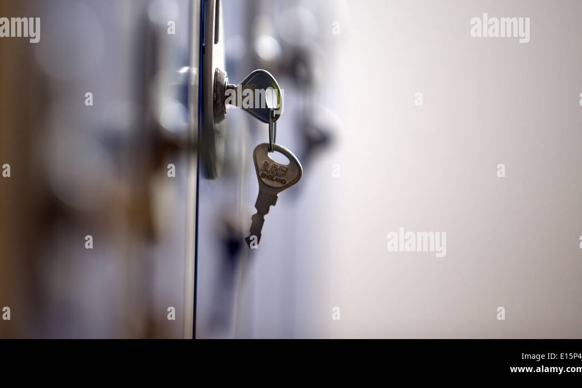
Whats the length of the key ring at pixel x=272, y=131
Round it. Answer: 2 centimetres.
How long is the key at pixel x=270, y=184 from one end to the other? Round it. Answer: It measures roughly 5 centimetres.
